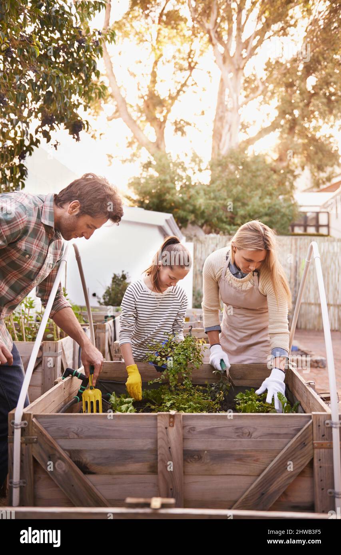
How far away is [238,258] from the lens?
275 centimetres

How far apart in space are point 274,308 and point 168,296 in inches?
25.4

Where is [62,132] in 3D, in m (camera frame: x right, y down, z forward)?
(-1.56, -2.11, 6.84)

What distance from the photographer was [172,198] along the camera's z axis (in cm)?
1455

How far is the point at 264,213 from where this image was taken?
15414 mm

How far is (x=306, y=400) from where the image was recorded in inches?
86.8

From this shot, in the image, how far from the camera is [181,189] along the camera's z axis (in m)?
15.0

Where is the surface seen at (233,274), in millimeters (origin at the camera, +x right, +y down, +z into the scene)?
(394, -21, 2932)

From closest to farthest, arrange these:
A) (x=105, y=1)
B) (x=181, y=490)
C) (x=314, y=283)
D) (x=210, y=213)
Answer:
(x=181, y=490) → (x=105, y=1) → (x=314, y=283) → (x=210, y=213)

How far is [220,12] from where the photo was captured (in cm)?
1548

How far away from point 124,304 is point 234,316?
2.48 ft

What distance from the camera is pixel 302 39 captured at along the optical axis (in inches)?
637

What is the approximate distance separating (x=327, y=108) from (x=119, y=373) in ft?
57.8

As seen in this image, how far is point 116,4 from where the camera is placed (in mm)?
14891

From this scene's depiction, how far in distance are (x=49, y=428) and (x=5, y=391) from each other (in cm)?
51

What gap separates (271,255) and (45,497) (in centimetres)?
171

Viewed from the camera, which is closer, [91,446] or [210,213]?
[91,446]

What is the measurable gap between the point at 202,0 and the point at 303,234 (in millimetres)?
9422

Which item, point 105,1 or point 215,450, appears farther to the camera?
point 105,1

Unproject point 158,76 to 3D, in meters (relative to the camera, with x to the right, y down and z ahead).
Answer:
(-0.45, -7.50, 17.55)

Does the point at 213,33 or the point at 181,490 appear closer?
the point at 181,490

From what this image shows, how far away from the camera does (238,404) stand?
2.36 metres

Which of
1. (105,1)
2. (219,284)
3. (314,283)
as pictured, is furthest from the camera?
(314,283)
